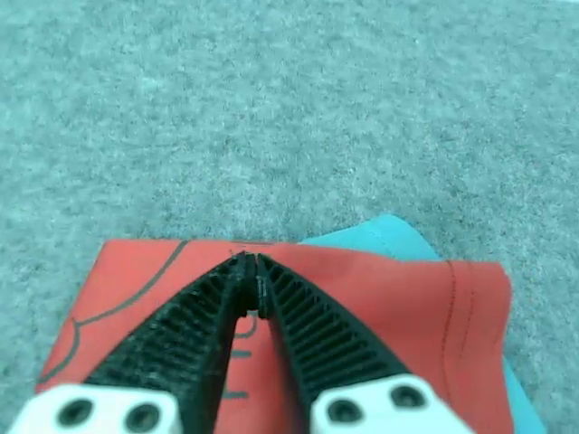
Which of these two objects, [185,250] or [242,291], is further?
[185,250]

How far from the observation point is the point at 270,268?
0.127 m

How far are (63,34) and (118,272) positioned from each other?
6.05 inches

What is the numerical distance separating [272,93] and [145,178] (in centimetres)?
8.7

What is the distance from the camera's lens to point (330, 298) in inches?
4.29

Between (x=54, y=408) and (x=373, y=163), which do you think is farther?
(x=373, y=163)

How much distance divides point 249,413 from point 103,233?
0.351ft

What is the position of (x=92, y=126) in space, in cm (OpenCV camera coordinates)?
(-9.9, -4.4, 21.3)

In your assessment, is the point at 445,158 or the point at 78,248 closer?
the point at 78,248

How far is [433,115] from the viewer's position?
9.80 inches

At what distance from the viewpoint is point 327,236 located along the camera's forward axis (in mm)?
191

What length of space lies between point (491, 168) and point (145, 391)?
22.5cm

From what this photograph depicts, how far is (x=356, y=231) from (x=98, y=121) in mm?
144

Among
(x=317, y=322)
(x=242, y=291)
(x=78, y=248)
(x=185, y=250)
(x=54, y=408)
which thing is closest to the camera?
(x=54, y=408)

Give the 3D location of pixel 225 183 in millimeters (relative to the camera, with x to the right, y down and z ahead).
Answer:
(-31, -14, 210)

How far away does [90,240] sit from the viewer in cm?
18.9

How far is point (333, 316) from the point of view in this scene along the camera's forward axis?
0.104 m

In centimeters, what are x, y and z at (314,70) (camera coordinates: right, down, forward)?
(1.7, -8.6, 24.8)

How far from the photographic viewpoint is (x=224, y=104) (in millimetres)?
229

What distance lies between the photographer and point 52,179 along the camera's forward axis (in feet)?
0.650

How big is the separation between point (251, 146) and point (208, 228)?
0.168 feet

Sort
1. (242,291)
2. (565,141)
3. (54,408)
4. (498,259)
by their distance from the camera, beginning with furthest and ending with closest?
(565,141)
(498,259)
(242,291)
(54,408)

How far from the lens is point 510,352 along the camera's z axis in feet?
0.651
